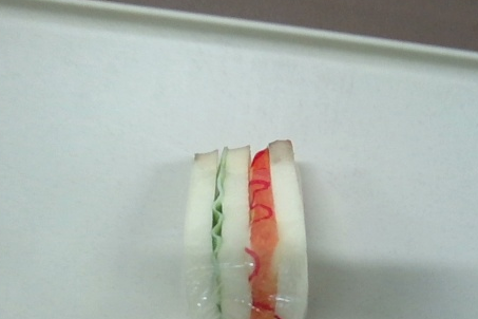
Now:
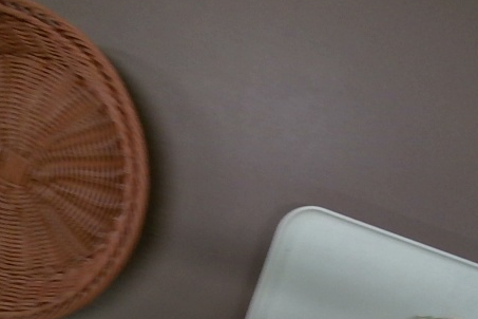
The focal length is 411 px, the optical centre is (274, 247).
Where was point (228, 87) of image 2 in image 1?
out of view
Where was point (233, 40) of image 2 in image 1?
out of view
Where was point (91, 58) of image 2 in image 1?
out of view
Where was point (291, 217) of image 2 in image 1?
out of view
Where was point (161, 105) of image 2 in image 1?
out of view
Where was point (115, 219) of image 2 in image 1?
out of view
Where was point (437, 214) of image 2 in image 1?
out of view
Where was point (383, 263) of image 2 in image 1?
[115, 80]
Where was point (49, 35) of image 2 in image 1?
out of view
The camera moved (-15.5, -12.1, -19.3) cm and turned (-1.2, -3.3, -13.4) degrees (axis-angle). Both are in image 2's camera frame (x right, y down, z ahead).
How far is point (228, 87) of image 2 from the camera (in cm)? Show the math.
Same point in image 1: out of view, so can't triangulate
Depth by eye: about 38.7 cm
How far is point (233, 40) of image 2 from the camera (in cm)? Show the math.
Same point in image 1: out of view, so can't triangulate
Depth by eye: about 38.0 cm
